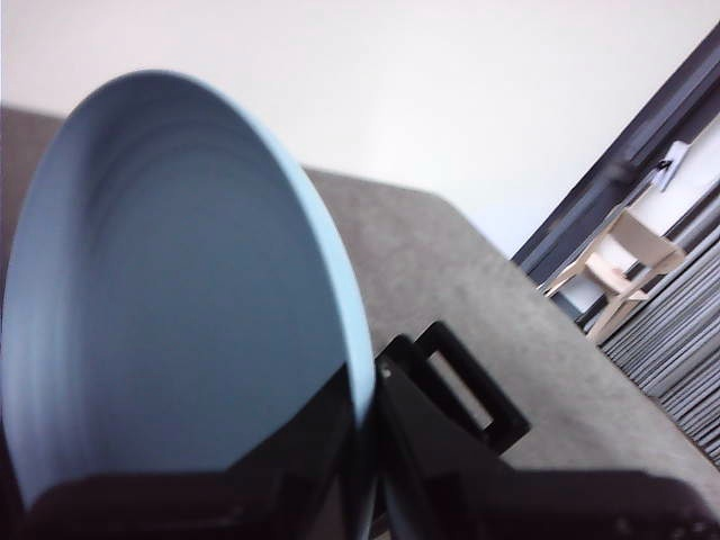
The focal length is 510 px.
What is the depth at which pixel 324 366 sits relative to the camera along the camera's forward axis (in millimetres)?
148

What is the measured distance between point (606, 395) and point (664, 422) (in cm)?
12.4

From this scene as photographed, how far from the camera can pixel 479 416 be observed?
464mm

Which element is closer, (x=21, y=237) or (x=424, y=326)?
(x=21, y=237)

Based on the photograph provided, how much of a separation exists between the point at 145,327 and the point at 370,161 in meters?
0.691

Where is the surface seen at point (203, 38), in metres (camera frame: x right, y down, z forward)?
(-0.177, -0.249, 0.551)

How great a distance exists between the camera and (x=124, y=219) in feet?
0.701

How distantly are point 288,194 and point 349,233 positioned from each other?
56.0 centimetres

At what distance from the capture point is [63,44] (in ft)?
1.545

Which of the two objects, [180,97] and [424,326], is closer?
[180,97]

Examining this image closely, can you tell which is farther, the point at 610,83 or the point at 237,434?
the point at 610,83

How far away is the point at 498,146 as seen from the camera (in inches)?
42.19

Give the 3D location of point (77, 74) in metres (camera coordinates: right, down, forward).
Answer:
(-0.282, -0.190, 0.497)

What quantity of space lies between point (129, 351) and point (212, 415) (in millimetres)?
57

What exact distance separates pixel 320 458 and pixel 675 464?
0.794 m

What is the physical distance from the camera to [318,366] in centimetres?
14.9

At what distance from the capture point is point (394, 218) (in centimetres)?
82.4

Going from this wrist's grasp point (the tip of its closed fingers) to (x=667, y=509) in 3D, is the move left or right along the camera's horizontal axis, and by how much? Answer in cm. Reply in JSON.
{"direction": "right", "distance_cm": 3.1}

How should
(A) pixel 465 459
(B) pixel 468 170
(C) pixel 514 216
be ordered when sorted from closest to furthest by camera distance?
1. (A) pixel 465 459
2. (B) pixel 468 170
3. (C) pixel 514 216

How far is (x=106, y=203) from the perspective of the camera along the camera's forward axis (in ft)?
0.714

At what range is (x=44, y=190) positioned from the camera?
0.215 meters

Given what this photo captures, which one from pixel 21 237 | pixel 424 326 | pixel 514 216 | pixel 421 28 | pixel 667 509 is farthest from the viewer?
pixel 514 216

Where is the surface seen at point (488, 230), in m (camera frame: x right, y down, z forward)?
(0.310, -0.105, 1.317)

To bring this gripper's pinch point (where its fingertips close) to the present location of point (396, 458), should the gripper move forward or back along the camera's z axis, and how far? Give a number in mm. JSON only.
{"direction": "back", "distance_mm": 40}

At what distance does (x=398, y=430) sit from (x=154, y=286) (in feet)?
0.479

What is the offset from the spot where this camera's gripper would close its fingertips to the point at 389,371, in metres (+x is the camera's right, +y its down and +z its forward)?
(0.005, -0.003, -0.012)

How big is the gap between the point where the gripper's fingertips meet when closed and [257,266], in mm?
58
